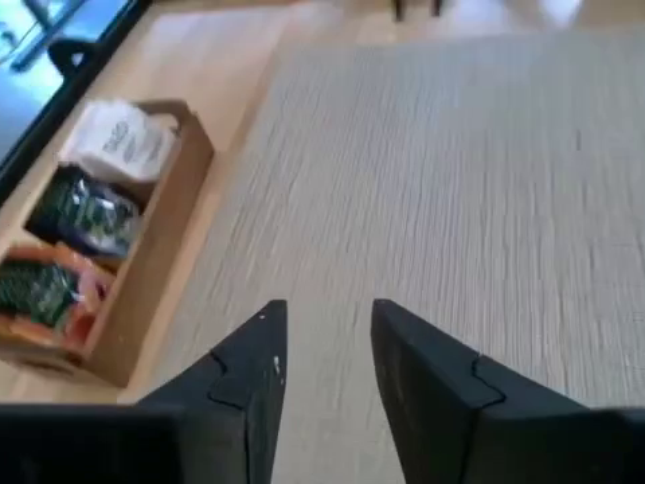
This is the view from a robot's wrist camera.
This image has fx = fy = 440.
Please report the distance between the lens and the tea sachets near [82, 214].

12.6in

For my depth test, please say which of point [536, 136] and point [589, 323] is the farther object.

point [536, 136]

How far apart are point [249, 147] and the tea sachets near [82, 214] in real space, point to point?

6.8in

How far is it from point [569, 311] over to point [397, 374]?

9.3in

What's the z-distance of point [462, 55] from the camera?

17.5in

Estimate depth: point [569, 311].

11.0in

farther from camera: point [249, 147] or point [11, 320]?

point [249, 147]

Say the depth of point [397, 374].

3.5in

